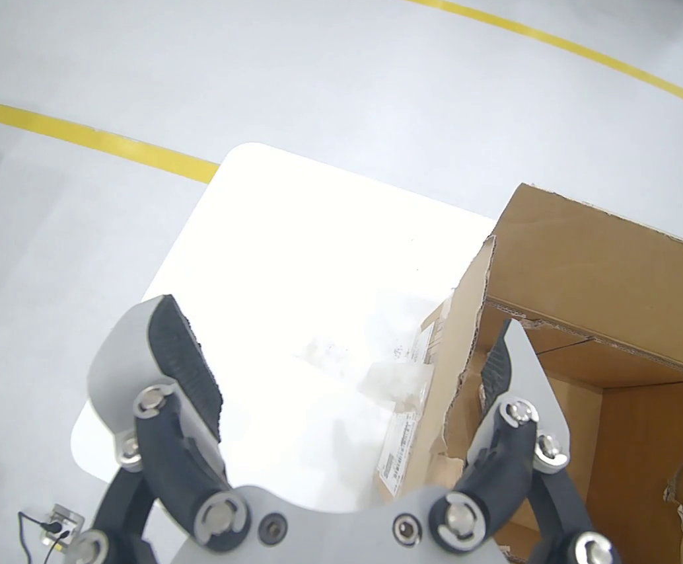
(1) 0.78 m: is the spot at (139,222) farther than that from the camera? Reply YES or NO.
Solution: YES.
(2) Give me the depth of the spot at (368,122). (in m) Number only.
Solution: 1.42
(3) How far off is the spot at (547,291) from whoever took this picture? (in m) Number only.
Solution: 0.31
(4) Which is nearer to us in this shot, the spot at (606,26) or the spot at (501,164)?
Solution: spot at (501,164)
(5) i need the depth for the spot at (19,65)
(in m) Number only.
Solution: 1.54
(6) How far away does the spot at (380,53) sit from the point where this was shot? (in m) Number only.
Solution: 1.58
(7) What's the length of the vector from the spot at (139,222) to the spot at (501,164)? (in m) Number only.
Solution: 1.50
